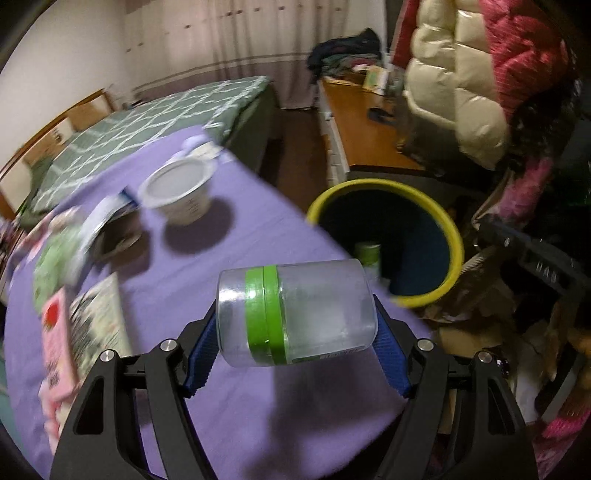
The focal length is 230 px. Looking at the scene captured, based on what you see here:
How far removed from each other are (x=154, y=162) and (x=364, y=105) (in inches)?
44.61

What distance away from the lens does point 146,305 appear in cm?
18.5

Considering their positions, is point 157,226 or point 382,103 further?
point 382,103

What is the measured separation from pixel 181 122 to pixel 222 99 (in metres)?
0.37

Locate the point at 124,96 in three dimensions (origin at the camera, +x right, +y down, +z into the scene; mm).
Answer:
(-2389, -2071, 2011)

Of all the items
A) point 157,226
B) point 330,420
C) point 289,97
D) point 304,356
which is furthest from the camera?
point 289,97

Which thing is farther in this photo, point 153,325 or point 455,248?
point 455,248

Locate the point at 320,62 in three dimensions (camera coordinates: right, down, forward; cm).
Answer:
(25.1, -171.5, 163.9)

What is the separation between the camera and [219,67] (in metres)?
2.12

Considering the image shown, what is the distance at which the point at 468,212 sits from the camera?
1.779ft

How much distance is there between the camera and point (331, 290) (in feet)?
0.32

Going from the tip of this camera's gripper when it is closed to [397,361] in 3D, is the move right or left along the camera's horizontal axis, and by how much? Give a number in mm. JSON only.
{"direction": "right", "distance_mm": 39}

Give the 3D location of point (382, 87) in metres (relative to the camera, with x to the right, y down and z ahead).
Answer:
(0.604, -1.064, 1.197)

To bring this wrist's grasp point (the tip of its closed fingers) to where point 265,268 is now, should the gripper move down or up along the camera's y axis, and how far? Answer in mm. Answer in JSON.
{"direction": "up", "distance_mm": 23}

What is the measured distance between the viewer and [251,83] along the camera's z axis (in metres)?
1.50

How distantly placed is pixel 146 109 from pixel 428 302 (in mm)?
2445

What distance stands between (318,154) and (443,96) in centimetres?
161.1

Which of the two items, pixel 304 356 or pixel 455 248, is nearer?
pixel 304 356

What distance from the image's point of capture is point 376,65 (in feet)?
4.76

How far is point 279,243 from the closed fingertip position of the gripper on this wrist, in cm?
10.1

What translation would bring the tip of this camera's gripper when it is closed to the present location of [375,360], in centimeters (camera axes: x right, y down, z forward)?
(6.3, 5.4, 1.8)

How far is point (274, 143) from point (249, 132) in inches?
37.98

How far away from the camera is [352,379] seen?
0.14 m

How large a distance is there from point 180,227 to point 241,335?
207 mm

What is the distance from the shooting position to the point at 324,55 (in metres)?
1.58

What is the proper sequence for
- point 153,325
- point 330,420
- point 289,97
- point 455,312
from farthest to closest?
point 289,97 > point 455,312 > point 153,325 > point 330,420

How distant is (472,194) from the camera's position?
0.53 meters
